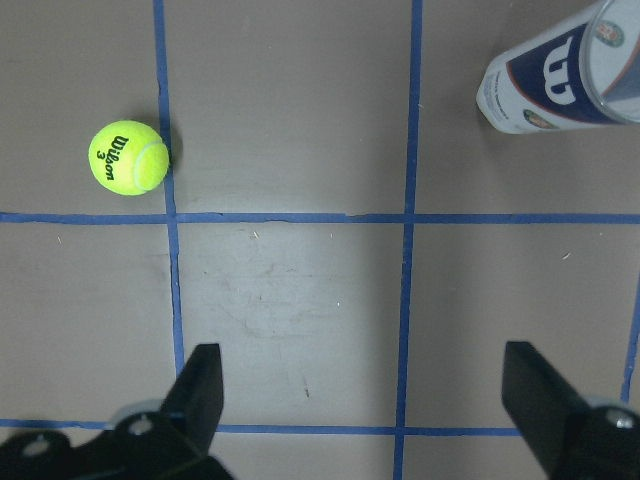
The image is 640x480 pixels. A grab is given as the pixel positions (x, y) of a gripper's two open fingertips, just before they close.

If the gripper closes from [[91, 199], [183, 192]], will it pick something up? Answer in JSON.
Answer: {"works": false, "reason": "slips"}

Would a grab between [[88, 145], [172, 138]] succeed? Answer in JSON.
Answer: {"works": true}

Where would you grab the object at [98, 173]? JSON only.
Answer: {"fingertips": [[124, 109], [140, 204]]}

